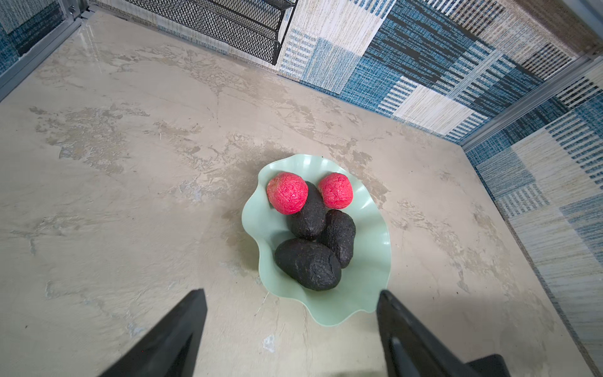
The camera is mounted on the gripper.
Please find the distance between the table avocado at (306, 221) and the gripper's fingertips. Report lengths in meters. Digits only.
0.208

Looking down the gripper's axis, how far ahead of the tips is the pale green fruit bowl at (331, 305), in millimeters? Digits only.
106

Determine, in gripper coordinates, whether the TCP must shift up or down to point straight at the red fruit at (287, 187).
down

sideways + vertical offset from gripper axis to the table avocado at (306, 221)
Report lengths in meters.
0.026 right, 0.094 down

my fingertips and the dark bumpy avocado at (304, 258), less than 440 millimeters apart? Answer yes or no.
yes

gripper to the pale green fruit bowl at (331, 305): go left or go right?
right

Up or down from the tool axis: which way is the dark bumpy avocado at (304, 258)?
down

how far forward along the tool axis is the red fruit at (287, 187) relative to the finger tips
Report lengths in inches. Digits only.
7.7

